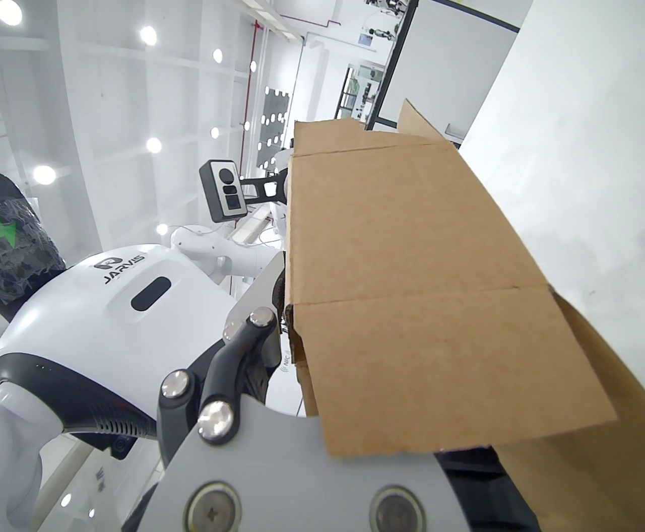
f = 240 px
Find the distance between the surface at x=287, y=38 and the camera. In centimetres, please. 598.5 centimetres
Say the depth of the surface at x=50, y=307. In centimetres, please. 29.4 centimetres
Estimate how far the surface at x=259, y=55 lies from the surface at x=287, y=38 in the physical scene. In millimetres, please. 848 millimetres
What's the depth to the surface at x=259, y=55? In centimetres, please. 609.4 centimetres
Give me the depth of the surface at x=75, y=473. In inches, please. 120.9 inches
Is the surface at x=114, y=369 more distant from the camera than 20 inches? no
